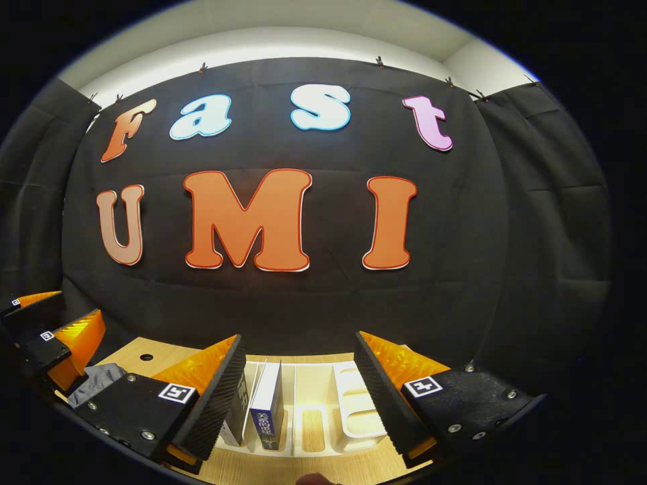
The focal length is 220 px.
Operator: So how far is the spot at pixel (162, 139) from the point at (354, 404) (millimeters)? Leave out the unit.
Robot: 925
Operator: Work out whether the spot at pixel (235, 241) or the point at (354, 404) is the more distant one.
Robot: spot at pixel (235, 241)
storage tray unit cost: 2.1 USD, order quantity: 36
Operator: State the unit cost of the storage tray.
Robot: 2.1 USD
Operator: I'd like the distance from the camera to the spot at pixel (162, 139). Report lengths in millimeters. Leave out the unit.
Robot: 471
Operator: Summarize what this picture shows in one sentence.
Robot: Black and orange gripper jaws reach over a wooden surface holding a pale compartmented tray, in front of a black cloth with large colourful letters reading "Fast UMI".
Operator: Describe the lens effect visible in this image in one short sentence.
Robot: The view has strong fisheye distortion, with a dark, rounded border around it.
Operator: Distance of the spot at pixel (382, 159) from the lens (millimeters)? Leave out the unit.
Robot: 572
